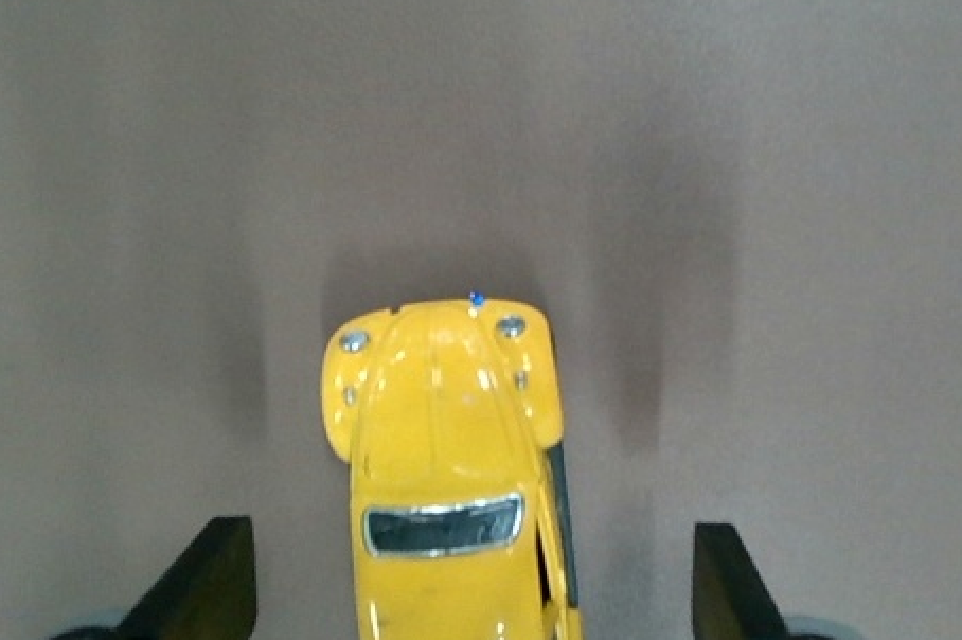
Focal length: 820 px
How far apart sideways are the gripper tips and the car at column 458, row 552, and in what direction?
Left by 0.3 centimetres

